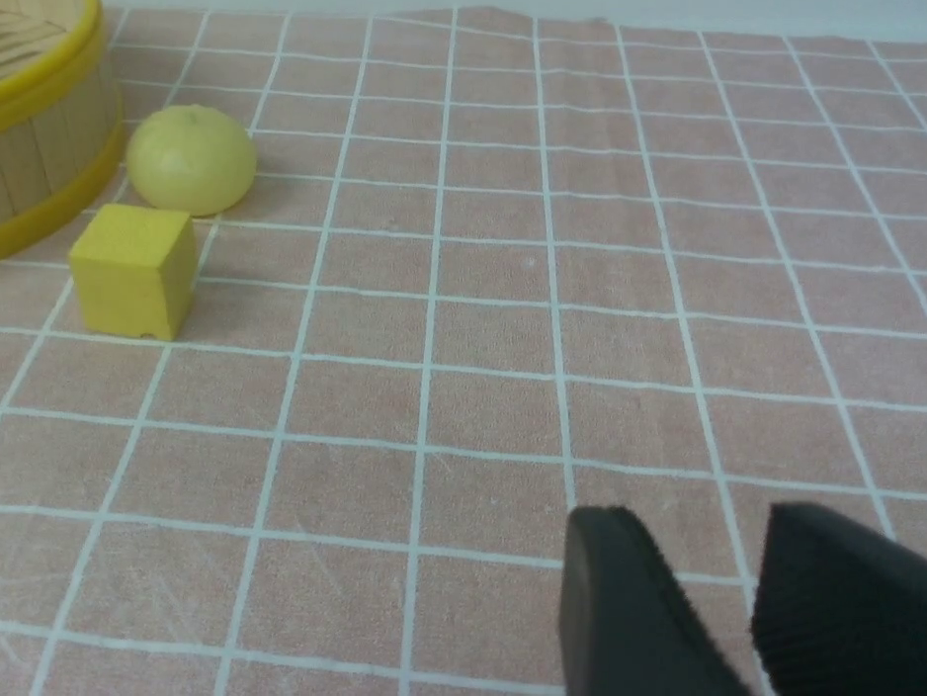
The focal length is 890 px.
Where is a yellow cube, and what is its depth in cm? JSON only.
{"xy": [132, 254], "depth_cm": 31.3}
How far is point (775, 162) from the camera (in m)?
0.426
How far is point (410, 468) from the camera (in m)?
0.292
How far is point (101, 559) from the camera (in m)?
0.267
